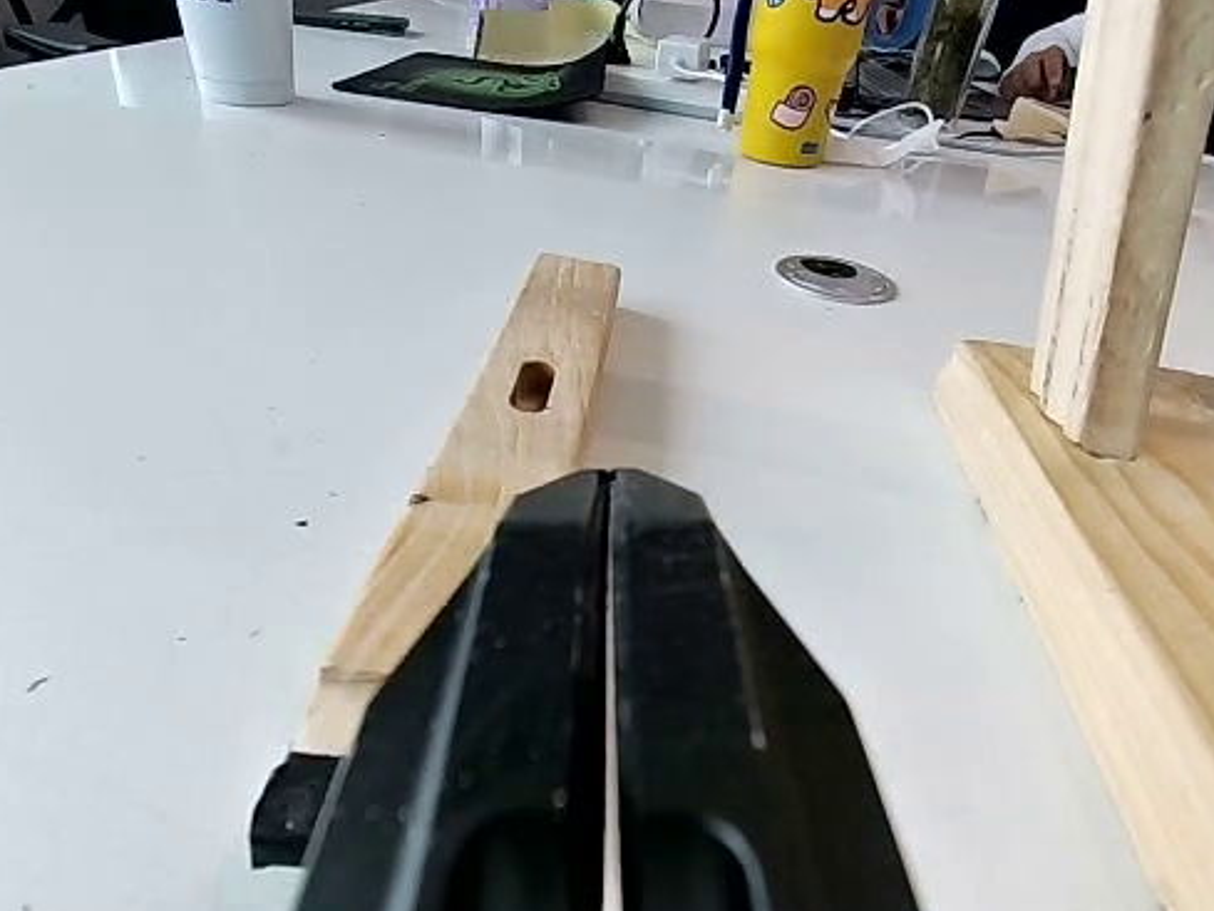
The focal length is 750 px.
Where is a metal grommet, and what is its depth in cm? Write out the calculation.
Pixel: (837, 279)
Edge pixels: (778, 263), (895, 296)
Size in pixels = √((895 − 778)² + (296 − 263)²) = 122 px
Actual size ≈ 5.8 cm
Distance = focal length × actual size / size in pixels = 750 × 5.8 / 122 = 35.7 cm
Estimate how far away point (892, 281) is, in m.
0.386
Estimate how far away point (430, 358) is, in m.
0.262
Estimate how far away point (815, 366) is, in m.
0.291
